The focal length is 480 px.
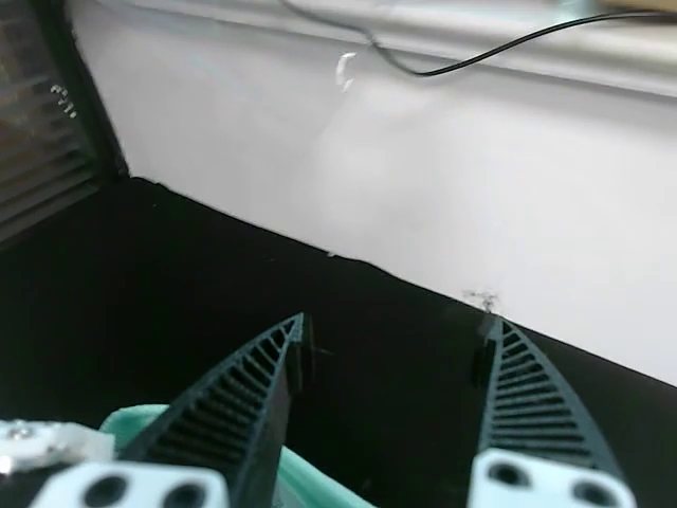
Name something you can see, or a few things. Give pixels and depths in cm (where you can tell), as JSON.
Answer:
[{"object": "dark cable", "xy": [477, 58]}, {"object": "white wall", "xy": [443, 181], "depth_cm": 39.4}]

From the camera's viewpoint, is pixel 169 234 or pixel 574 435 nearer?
pixel 574 435

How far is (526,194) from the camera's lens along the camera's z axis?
35.9 cm

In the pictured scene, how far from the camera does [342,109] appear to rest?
403 millimetres

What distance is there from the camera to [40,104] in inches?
23.58

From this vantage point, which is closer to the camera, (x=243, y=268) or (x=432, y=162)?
(x=432, y=162)

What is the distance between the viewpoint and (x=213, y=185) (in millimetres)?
595

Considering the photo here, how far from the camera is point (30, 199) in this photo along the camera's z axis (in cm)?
62.8

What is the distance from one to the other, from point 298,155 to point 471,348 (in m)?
0.246

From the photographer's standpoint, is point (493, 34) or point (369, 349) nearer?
point (493, 34)

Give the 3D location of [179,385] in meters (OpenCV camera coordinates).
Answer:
(-0.142, 0.128, 0.445)

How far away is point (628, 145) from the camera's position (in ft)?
0.963

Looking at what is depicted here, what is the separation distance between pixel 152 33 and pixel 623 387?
537 millimetres

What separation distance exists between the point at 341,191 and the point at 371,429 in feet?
0.717

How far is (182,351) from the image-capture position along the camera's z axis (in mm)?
475

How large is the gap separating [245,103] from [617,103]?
316 mm

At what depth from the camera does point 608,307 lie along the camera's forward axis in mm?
384

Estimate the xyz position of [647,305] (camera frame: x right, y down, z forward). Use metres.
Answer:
(0.236, 0.044, 0.361)
